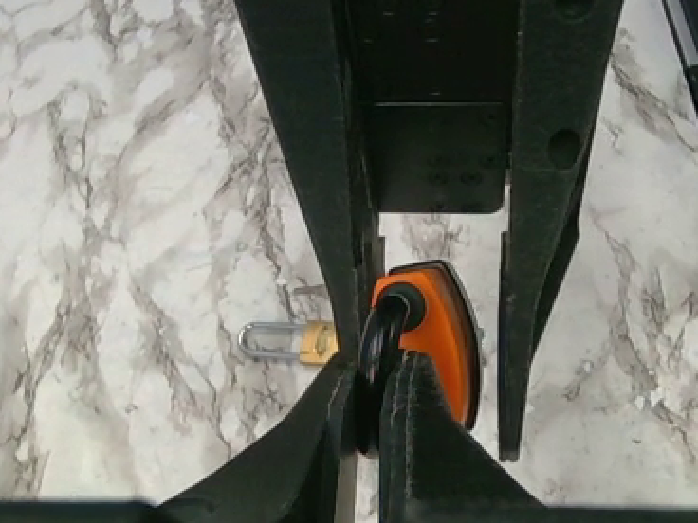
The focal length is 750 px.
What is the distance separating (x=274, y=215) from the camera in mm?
560

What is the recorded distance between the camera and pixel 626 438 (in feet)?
1.408

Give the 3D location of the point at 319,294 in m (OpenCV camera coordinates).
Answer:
(-0.020, 0.023, 0.522)

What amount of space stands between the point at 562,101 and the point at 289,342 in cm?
37.0

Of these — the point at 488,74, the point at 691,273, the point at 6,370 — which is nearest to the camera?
the point at 488,74

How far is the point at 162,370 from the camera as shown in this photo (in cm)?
52.2

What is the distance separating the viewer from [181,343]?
52.8cm

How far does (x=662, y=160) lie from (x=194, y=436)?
372mm

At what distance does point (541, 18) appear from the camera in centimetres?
15.1

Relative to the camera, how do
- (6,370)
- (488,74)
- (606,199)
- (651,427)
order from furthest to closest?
(6,370)
(606,199)
(651,427)
(488,74)

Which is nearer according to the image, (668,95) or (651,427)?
(651,427)

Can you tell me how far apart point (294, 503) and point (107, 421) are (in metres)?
0.475

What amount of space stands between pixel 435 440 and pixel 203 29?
2.067ft

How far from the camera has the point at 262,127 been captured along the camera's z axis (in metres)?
0.601

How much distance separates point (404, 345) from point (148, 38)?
58.8 centimetres

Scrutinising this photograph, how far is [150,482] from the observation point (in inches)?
19.15

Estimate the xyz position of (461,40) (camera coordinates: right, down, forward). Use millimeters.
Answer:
(27, -52, 176)

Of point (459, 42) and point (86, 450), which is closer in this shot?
point (459, 42)

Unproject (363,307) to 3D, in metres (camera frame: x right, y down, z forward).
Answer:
(0.004, 0.012, 0.187)

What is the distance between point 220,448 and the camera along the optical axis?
0.486 metres

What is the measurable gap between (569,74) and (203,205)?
45.1 cm

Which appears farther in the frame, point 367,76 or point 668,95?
point 668,95

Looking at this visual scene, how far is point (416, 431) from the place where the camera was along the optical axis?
3.92 inches
